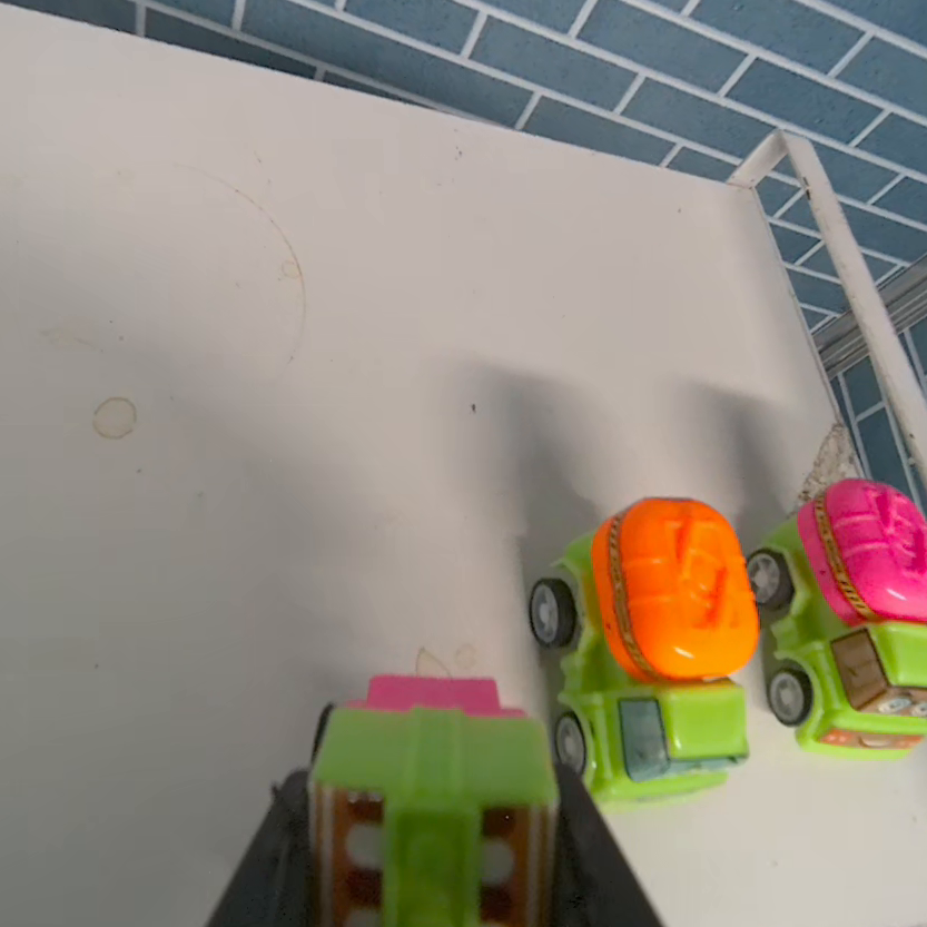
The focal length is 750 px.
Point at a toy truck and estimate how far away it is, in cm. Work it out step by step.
Location: (644, 605)
Edges: (561, 665), (758, 629)
Span in the image = sqrt((758 - 561)**2 + (665 - 629)**2) = 200 px
Actual span ~ 3.7 cm
Depth = focal length * actual span / span in the image = 750 * 3.7 / 200 = 13.9 cm
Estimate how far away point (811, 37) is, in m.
0.51
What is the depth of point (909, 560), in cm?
16.0
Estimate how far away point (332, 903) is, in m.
0.07
